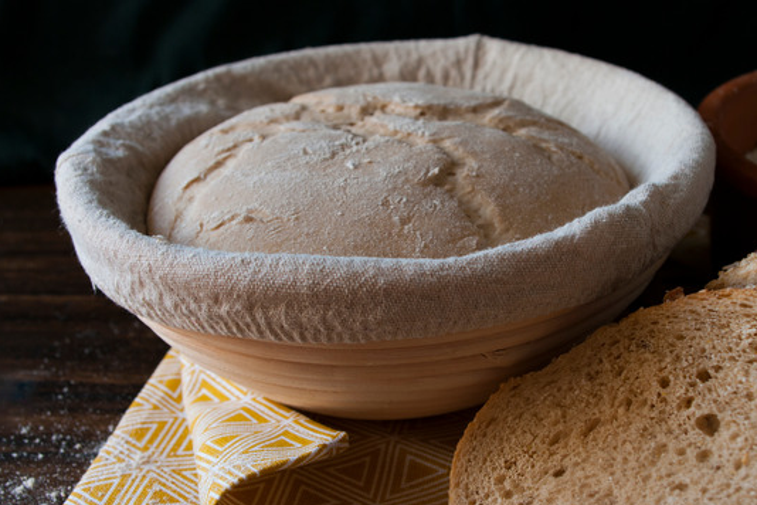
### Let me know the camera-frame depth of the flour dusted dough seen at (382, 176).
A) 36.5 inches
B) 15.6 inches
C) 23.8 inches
B)

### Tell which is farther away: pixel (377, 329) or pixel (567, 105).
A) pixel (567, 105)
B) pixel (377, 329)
A)

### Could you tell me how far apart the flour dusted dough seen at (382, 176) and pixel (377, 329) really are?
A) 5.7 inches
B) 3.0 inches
B)

